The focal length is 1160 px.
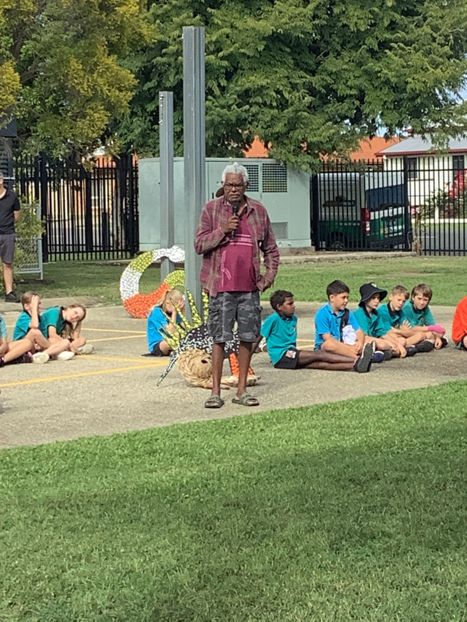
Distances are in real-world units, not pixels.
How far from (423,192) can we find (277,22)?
30708 mm

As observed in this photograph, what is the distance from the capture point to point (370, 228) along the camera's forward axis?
3259 centimetres

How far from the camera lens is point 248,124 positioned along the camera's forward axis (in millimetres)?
30953

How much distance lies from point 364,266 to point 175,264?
346 inches

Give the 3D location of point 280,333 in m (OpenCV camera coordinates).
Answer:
(0.43, 0.21, 10.69)

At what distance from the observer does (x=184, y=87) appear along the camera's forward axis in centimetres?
1145

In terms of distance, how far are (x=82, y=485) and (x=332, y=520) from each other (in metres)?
1.49

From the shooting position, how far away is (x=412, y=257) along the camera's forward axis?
99.5 ft

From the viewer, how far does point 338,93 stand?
30719 millimetres

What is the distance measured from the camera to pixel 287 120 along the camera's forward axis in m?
30.0

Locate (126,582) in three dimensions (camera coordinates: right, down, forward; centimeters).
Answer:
(-42, 107, 458)

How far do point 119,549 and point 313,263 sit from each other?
23147mm

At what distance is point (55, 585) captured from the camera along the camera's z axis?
180 inches

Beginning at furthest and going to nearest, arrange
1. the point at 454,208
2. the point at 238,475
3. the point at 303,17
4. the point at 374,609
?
the point at 454,208 > the point at 303,17 > the point at 238,475 > the point at 374,609

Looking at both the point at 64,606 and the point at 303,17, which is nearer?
the point at 64,606

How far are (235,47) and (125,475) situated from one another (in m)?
24.6

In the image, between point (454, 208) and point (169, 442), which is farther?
point (454, 208)

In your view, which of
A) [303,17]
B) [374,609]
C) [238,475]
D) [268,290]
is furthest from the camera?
[303,17]

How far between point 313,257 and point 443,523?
23926mm

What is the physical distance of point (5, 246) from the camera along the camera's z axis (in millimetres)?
17297

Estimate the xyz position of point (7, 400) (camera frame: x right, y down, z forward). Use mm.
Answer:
(-1783, 706, 9172)

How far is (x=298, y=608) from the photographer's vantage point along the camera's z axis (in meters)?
4.25

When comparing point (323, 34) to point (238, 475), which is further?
point (323, 34)
